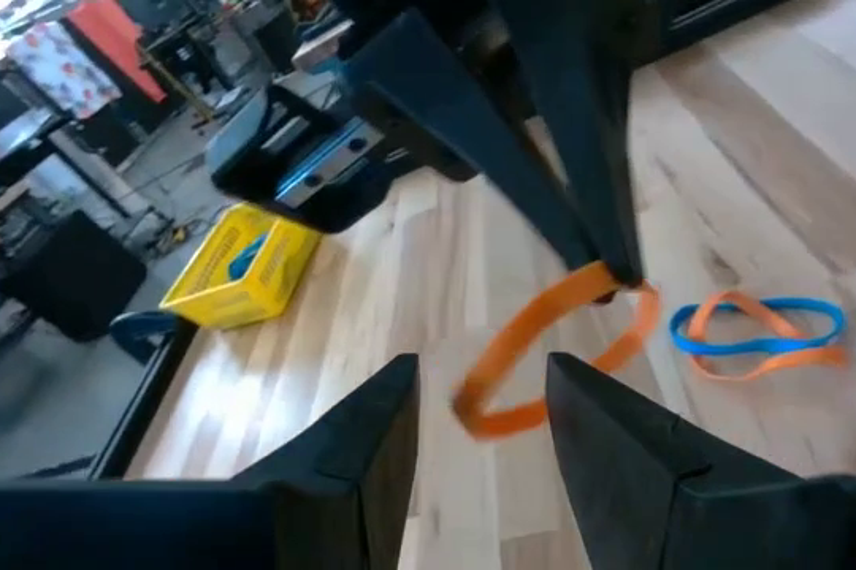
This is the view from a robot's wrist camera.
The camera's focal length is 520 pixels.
How far is it, along the gripper's heading, from the fingertips to the yellow basket at column 222, row 303? Reply in plain English. Approx. 32.6 centimetres.
Sideways adjustment for the yellow basket at column 222, row 303? Reply in plain English. 20.6 centimetres left, roughly.
